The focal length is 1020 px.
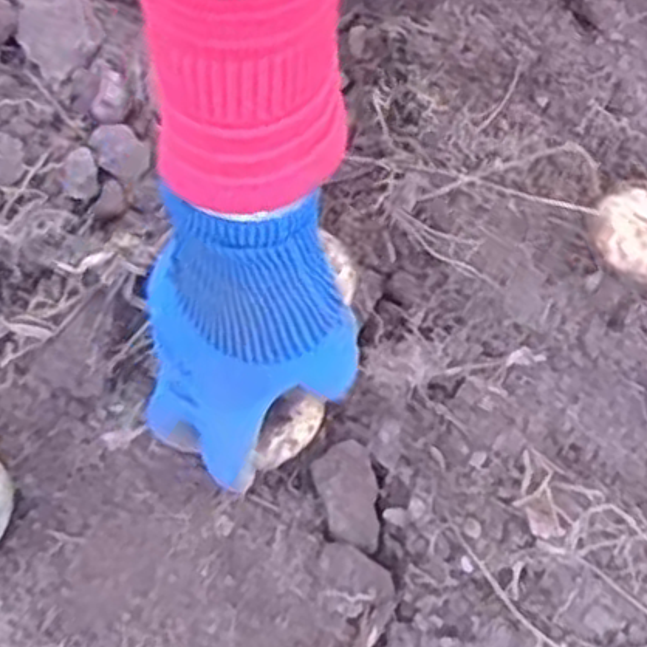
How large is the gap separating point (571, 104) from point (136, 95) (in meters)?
0.227

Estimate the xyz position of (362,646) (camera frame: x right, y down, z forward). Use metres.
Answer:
(0.019, 0.145, 0.479)

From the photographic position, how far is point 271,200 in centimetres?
36.6

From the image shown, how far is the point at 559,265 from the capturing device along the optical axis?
517 millimetres

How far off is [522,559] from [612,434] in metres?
0.081

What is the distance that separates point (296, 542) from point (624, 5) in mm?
326

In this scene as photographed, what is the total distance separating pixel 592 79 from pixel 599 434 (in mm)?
185

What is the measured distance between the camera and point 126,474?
51.9 cm

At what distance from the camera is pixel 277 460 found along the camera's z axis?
1.700ft

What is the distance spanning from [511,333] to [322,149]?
0.608 ft

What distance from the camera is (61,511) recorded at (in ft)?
1.694

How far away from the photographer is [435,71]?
52.4 centimetres

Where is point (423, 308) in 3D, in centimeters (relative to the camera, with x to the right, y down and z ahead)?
(5.0, -0.8, 51.1)

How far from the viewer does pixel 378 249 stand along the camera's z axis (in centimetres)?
51.3

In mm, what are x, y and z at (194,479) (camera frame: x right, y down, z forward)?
(-63, 76, 518)

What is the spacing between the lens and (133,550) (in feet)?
1.670

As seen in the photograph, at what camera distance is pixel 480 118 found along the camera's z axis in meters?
0.520

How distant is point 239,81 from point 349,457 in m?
0.240
